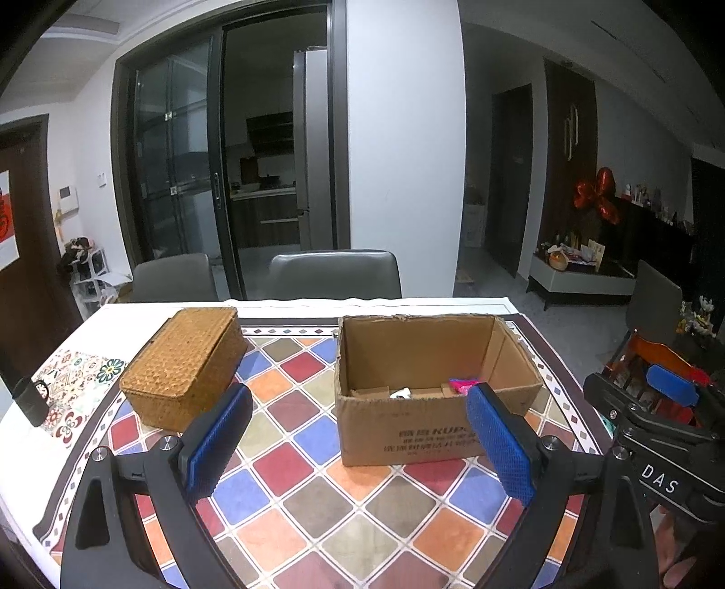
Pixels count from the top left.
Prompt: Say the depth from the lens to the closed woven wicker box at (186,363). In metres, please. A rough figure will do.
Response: 0.38 m.

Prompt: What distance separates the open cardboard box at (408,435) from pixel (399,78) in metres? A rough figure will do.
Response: 1.45 m.

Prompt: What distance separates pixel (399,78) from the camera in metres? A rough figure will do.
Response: 1.00 m.

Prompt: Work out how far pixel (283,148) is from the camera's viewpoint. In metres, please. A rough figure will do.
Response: 3.09 m.

